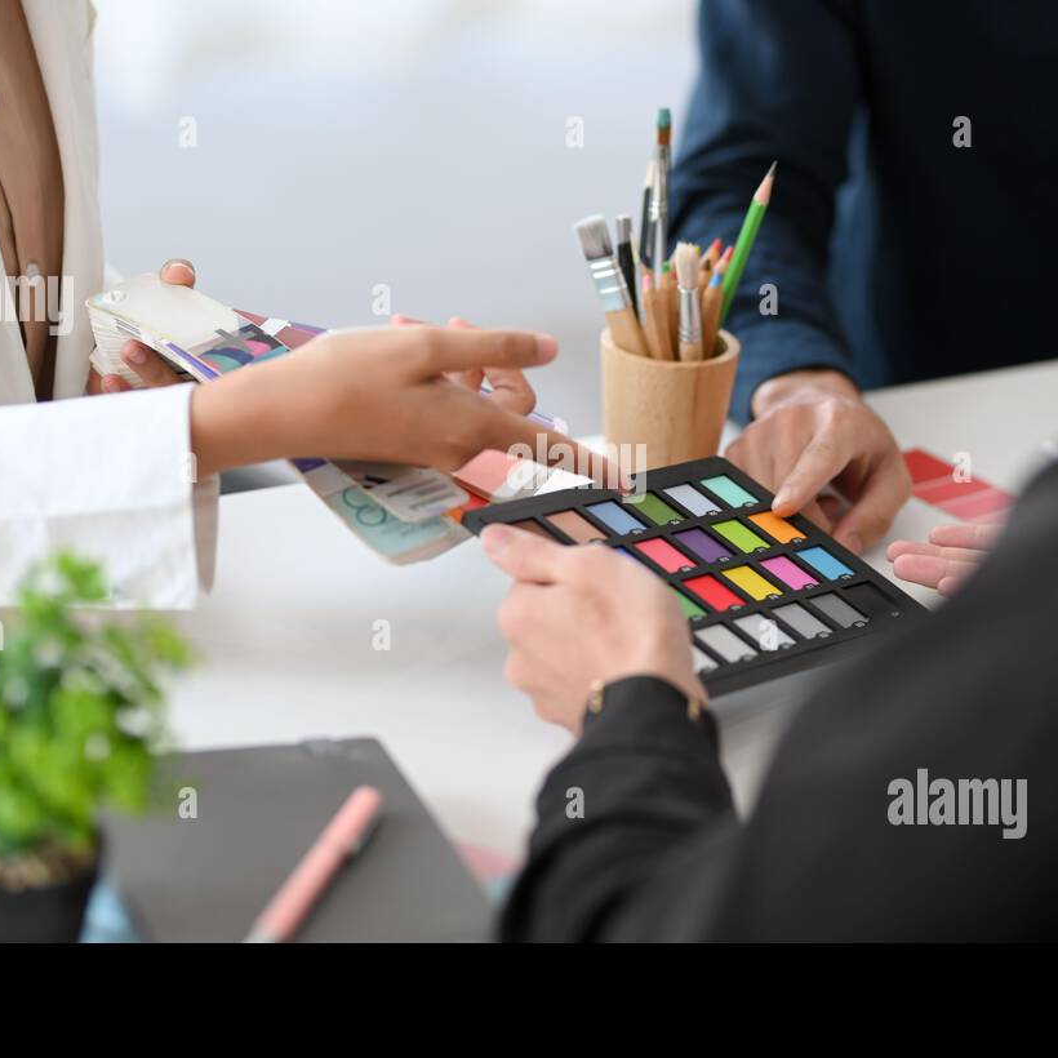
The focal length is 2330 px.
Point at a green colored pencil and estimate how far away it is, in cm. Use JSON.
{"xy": [746, 240], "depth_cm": 135.0}
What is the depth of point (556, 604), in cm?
105.1
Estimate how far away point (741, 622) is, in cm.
110.9
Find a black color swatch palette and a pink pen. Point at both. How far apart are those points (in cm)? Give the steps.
Black color swatch palette: pixel (727, 569), depth ≈ 114.9 cm
Pink pen: pixel (319, 867), depth ≈ 94.5 cm
Difference across the image ≈ 21.4 cm
Depth difference = 114.9 - 94.5 = 20.4 cm
Distance = √(difference across the image² + depth difference²) = √(21.4² + 20.4²) = 29.6 cm
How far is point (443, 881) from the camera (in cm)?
96.0
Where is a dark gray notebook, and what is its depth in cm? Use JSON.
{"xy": [276, 835], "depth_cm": 97.4}
